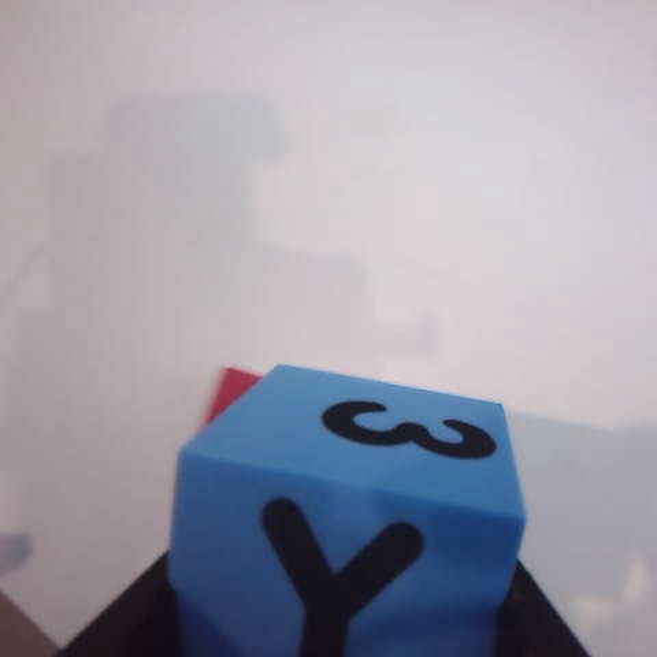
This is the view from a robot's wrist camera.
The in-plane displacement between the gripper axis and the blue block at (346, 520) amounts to 0.001 meters to the right and 0.010 meters up.
